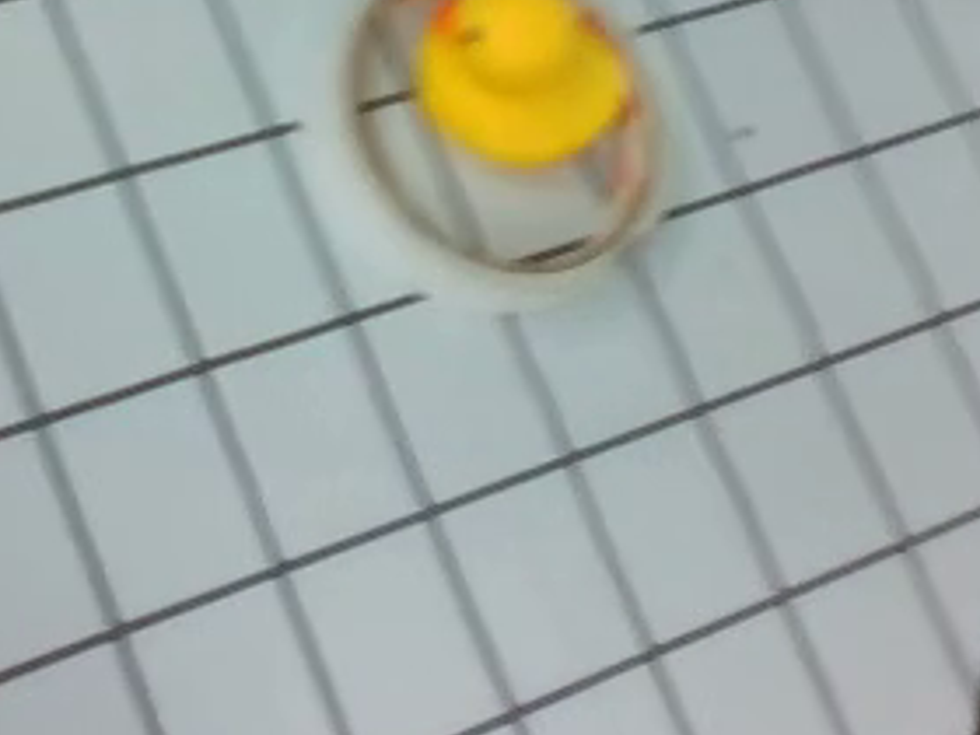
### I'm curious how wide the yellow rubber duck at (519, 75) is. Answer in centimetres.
4.8 centimetres

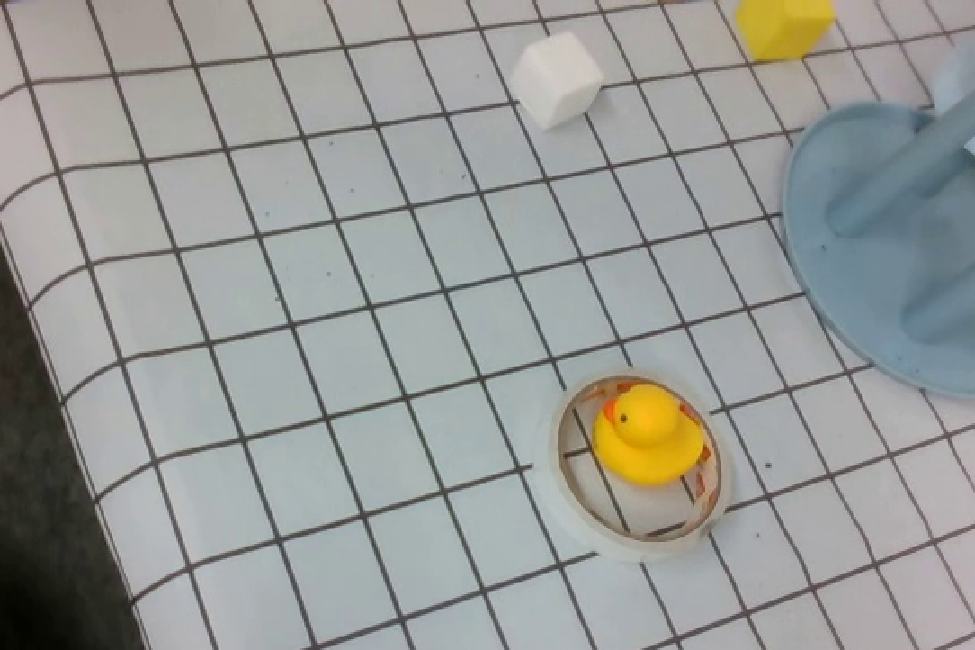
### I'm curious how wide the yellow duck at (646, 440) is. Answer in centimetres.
4.8 centimetres

